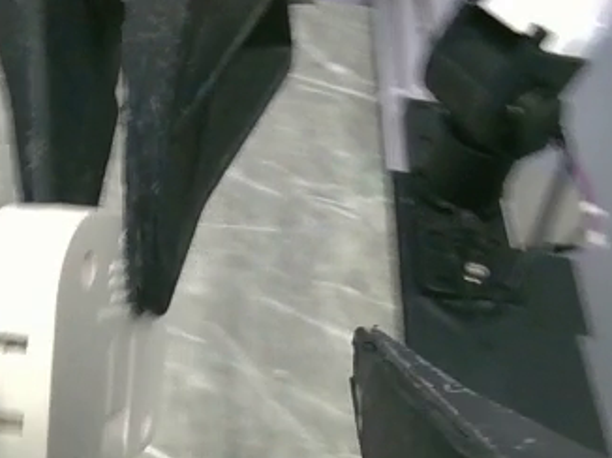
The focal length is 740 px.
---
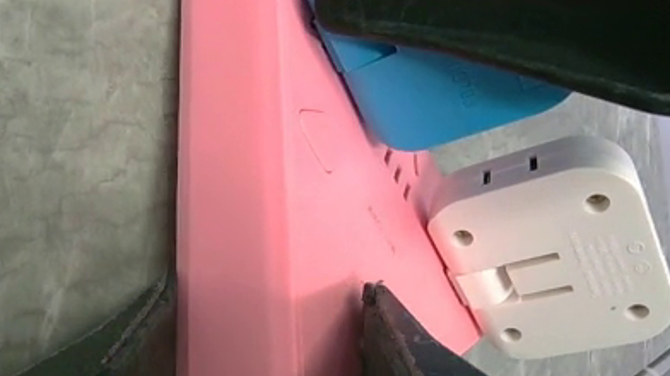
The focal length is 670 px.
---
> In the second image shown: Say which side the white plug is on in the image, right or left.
right
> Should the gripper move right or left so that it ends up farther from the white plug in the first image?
right
